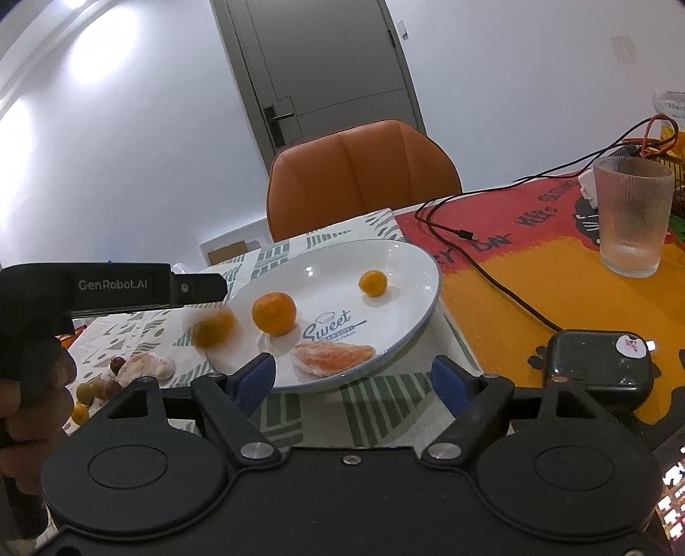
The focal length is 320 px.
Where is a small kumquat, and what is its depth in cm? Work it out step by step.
Position in the image: (373, 283)
Edges: (358, 283), (388, 283)
Size in pixels = 388 - 358 = 30 px
Physical size ~ 2.7 cm
Distance = focal length * physical size / size in pixels = 320 * 2.7 / 30 = 28.8 cm
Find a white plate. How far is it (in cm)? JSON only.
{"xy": [411, 274], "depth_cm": 28.2}
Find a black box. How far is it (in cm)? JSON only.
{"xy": [600, 364], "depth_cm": 14.0}
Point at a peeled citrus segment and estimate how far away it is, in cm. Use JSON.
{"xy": [333, 356], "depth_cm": 21.4}
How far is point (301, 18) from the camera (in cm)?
124.5
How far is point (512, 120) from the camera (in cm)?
80.6
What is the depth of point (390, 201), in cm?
79.1
